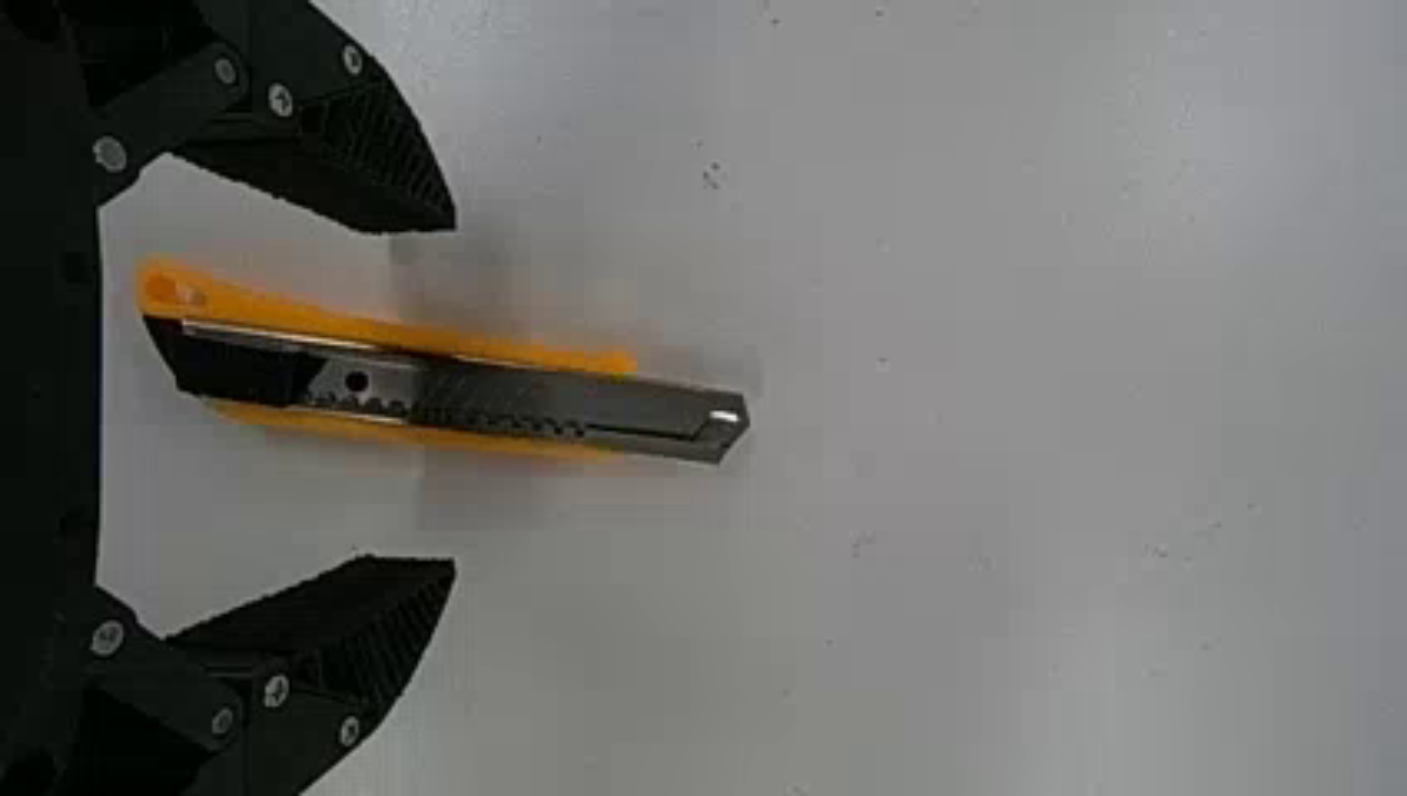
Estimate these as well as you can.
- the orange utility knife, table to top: 2 cm
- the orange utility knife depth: 17 cm
